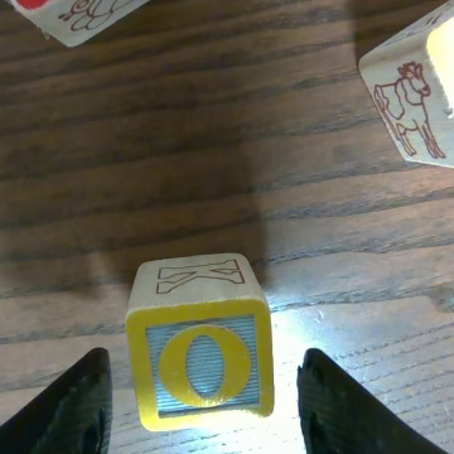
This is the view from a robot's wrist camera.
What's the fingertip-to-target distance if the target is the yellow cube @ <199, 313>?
The fingertips are 2.0 centimeters from the yellow cube @ <199, 313>.
